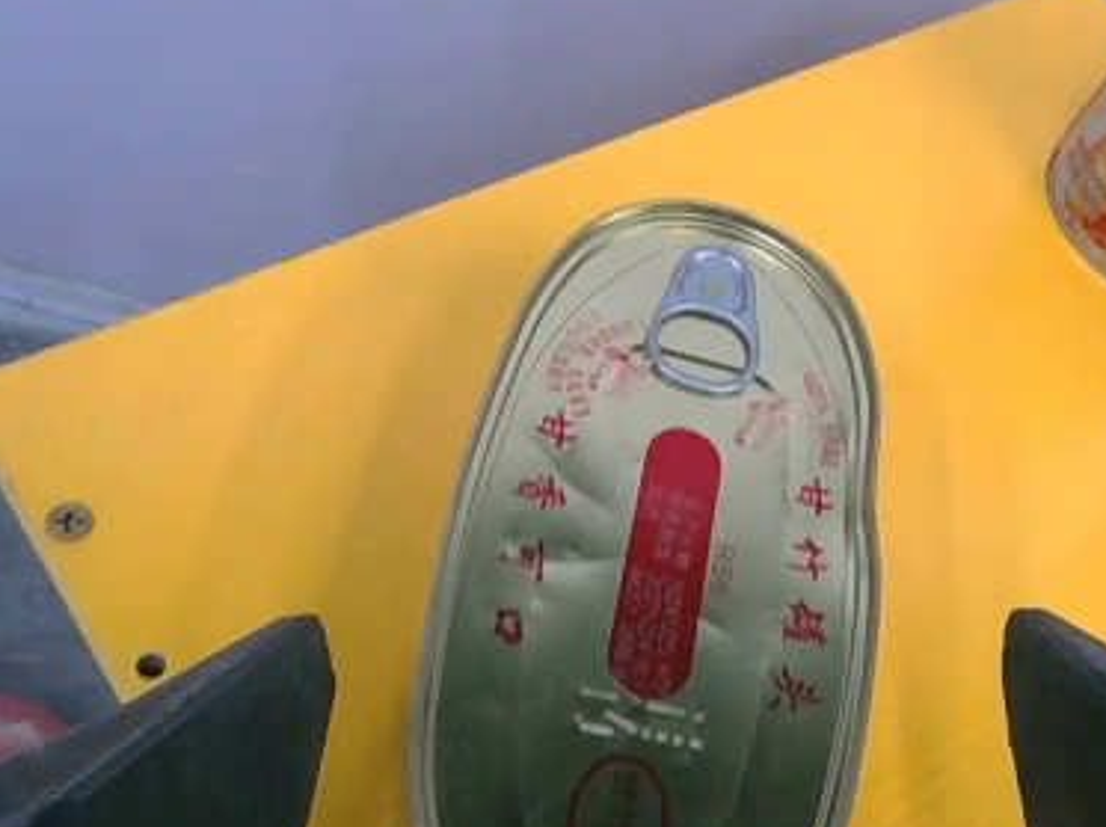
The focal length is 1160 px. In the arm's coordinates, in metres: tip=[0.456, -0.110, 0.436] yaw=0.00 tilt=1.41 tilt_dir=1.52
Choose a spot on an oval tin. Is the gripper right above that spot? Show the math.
Oval tin: at (644, 680)
Where the gripper would land: (605, 719)
Error right in the image ≈ 0.006 m
Error up in the image ≈ 0.007 m
Image right, in the arm's axes = (cos(yaw), sin(yaw)) = (cos(0.00), sin(0.00)) = (1.000, 0.000)
Image up, in the arm's axes = (-sin(yaw), cos(yaw)) = (0.000, 1.000)
Move = error right * image right + error up * image up = 0.006 * (1.000, 0.000) + 0.007 * (0.000, 1.000) = (0.006, 0.007) m
New position = tip + move = (0.456, -0.110) + (0.006, 0.007) = (0.462, -0.103) m
Distance to move = sqrt(0.006^2 + 0.007^2) = 0.009 m
Lined up (within 0.02 m)? 0.009 < 0.02, so yes
